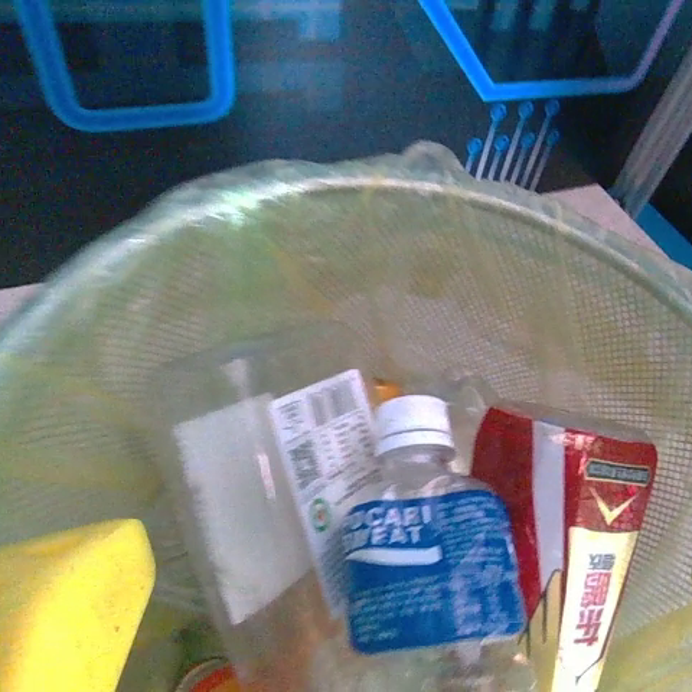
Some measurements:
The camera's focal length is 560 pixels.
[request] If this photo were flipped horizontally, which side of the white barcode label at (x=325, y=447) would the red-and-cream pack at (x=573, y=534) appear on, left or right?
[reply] left
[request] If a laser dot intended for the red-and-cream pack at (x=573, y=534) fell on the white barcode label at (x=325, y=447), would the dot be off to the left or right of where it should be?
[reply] left
